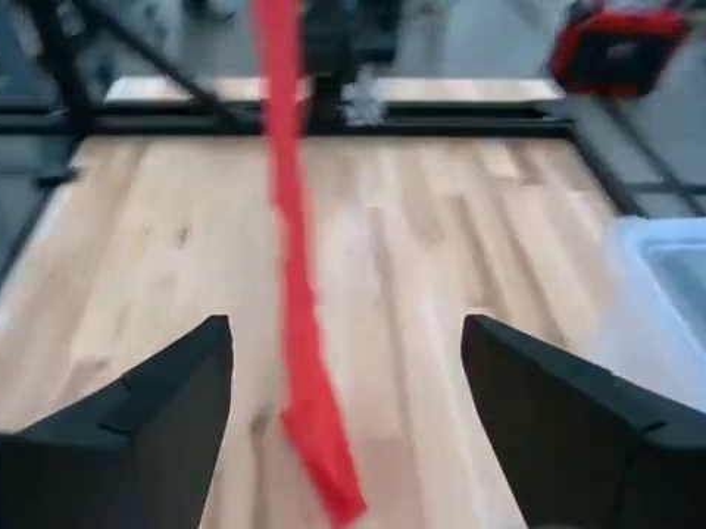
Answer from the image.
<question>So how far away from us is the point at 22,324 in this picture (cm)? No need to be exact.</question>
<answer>Roughly 44 centimetres from the viewpoint.</answer>
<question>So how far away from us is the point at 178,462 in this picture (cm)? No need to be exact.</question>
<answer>Roughly 7 centimetres from the viewpoint.</answer>
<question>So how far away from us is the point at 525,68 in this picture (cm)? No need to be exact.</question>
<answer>Roughly 261 centimetres from the viewpoint.</answer>
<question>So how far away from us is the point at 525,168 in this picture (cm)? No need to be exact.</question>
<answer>Roughly 68 centimetres from the viewpoint.</answer>
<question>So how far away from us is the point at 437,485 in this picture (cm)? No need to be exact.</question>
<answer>Roughly 38 centimetres from the viewpoint.</answer>
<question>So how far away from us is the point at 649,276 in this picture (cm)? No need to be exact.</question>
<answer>Roughly 34 centimetres from the viewpoint.</answer>
